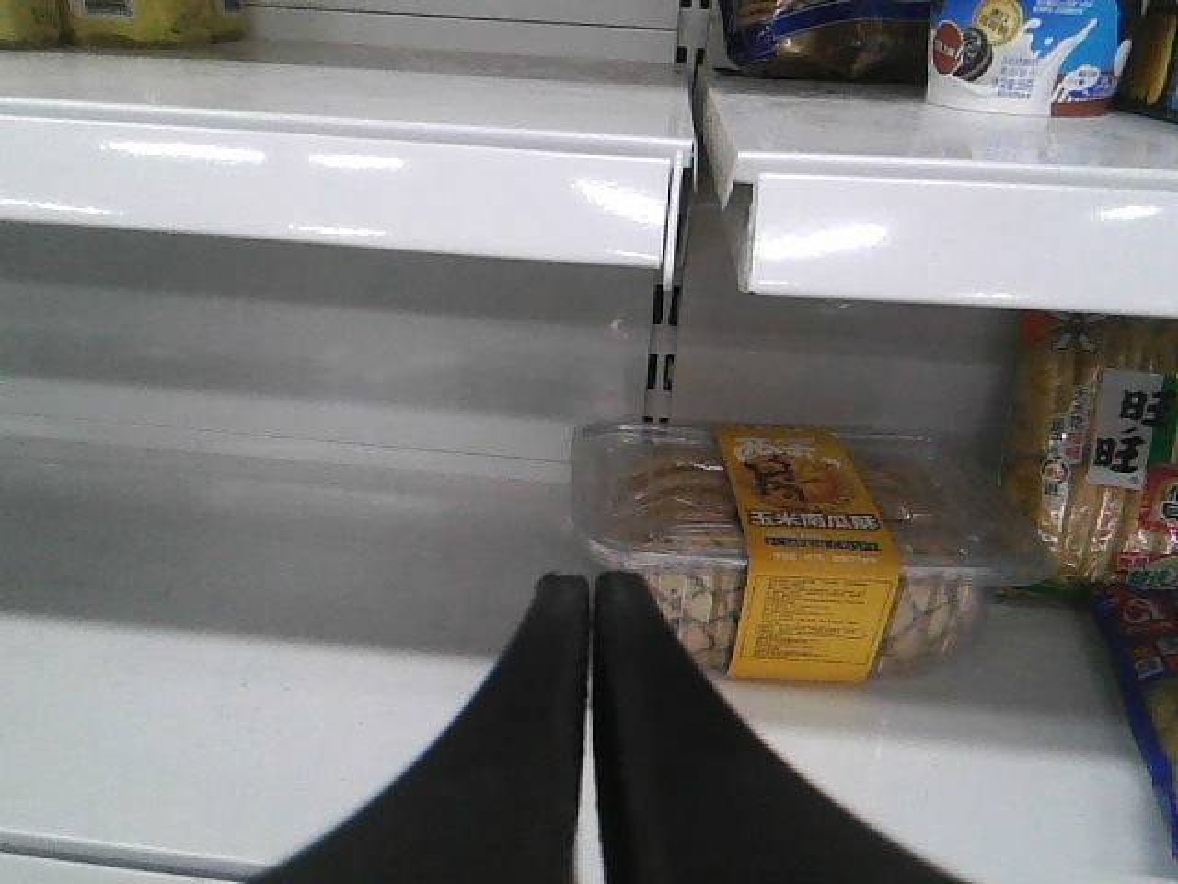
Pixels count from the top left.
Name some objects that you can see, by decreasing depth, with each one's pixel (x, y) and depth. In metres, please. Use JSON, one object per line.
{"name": "yellow food package", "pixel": [1090, 457], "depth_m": 0.546}
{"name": "dark blue snack bag", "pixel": [1140, 627], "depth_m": 0.502}
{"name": "clear plastic food container", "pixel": [656, 503], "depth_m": 0.487}
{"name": "dark blue snack bag", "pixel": [814, 39], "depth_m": 0.438}

